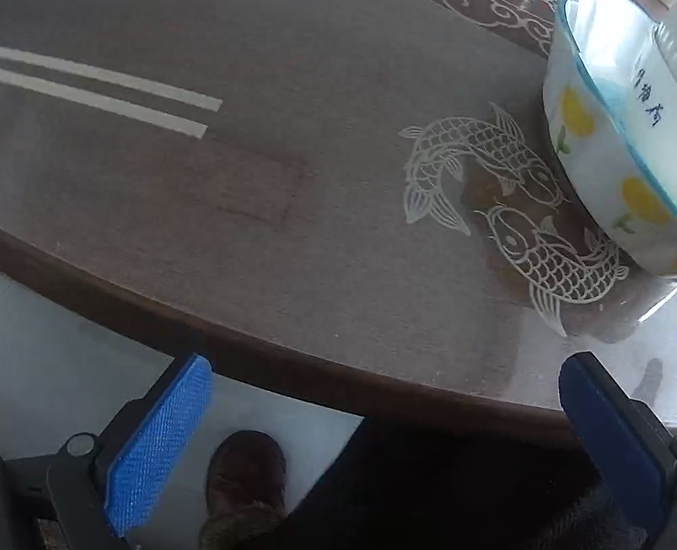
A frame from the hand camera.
Depth of the point at (208, 30) from the viewer? No need to be exact. About 0.15 metres.
The point at (516, 437) from the point at (536, 249), distance? No need to be exact. About 0.07 metres.
Need depth of the point at (536, 249) from the camera. No need to be exact. About 0.15 metres.
Is the point at (188, 163) out past 0.3 metres from the camera? (yes/no) No.
does the point at (469, 384) sit closer to the lens than the point at (290, 425) does
(yes/no) Yes.
